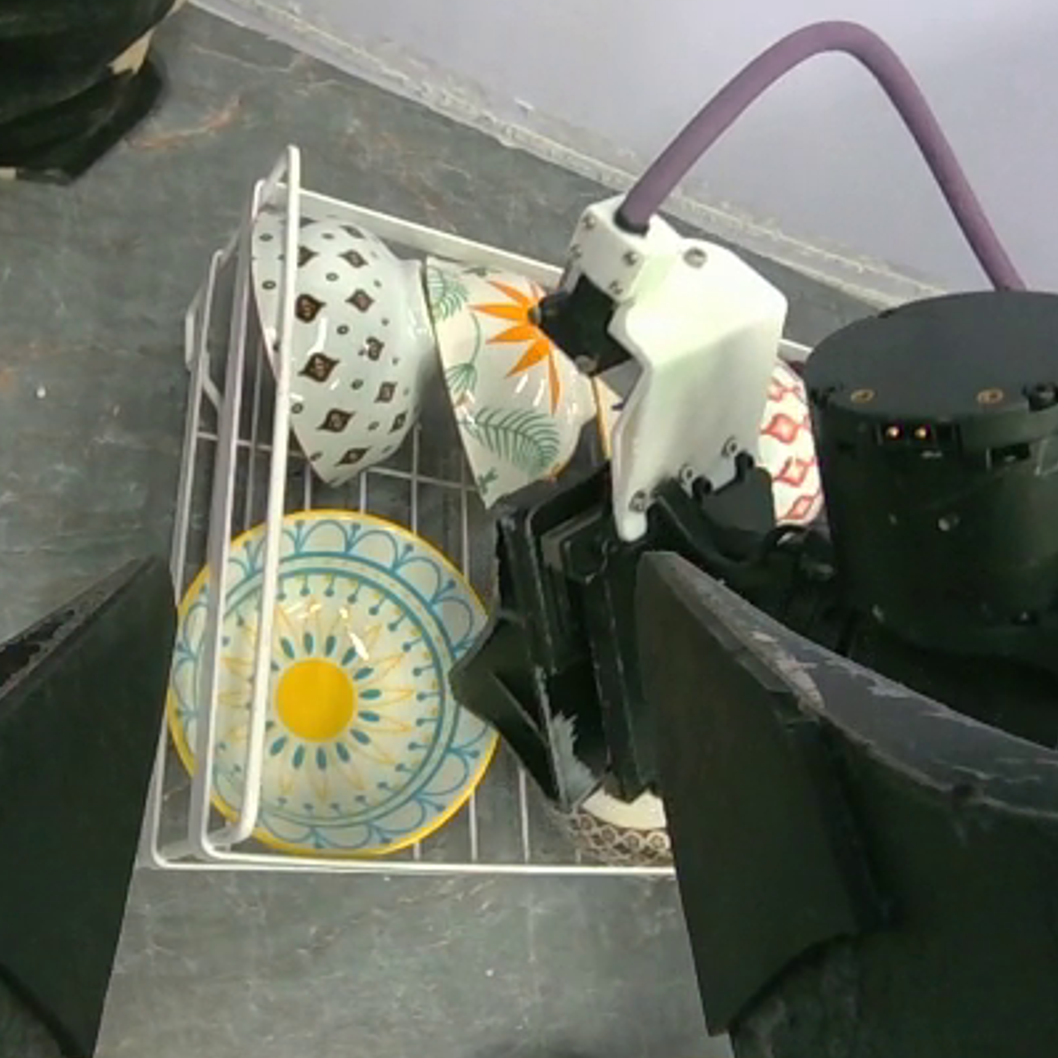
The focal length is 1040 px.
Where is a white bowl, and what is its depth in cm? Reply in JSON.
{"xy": [361, 351], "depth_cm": 38.7}
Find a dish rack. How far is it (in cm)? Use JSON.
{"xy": [521, 836], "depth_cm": 48.2}
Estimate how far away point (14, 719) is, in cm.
8.9
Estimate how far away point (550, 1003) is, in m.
0.458
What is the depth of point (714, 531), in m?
0.273
